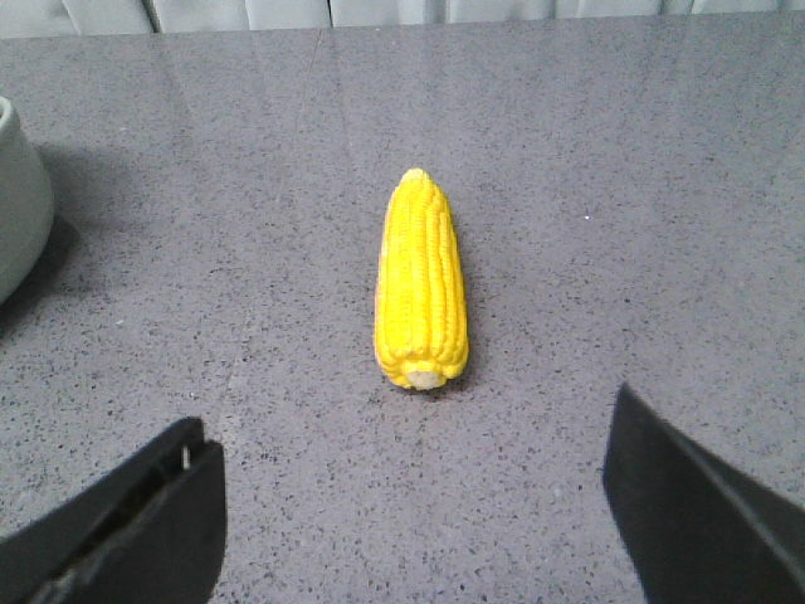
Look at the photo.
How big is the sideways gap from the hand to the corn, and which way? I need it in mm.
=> right by 7 mm
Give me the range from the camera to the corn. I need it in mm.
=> about 328 mm
